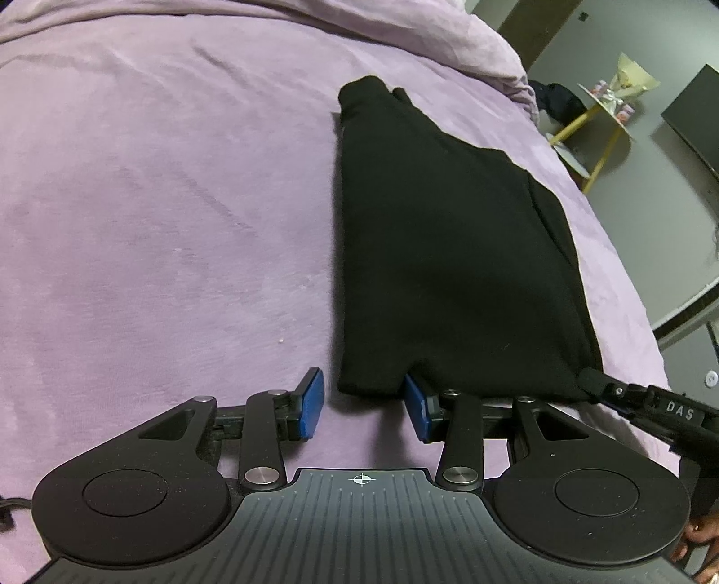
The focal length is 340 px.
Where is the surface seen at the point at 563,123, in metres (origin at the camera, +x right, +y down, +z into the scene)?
(1.261, -1.082, 1.597)

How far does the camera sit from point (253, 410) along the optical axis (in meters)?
0.089

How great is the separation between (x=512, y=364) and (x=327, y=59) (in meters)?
0.431

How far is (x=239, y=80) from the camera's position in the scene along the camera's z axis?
27.0 cm

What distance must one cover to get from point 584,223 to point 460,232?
0.348 meters

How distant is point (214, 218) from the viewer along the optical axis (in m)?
0.176

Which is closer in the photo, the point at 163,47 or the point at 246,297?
the point at 246,297

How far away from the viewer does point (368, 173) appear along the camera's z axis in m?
0.208

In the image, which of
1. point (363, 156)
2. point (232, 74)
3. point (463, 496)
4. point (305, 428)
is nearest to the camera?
point (463, 496)

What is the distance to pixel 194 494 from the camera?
51 mm

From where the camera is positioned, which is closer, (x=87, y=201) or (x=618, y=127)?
(x=87, y=201)

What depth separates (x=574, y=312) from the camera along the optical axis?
227 millimetres

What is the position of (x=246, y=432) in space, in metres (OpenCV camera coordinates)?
(-0.029, 0.034, 0.077)

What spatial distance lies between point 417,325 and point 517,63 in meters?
0.910

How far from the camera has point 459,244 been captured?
20.2 cm

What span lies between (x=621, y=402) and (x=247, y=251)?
273mm

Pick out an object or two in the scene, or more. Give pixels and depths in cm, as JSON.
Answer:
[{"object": "black garment", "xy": [449, 251], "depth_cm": 19.6}, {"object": "purple bedspread", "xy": [157, 202], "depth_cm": 16.5}, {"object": "rumpled duvet", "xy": [404, 32], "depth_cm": 52.1}]

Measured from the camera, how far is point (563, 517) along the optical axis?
4.3 centimetres
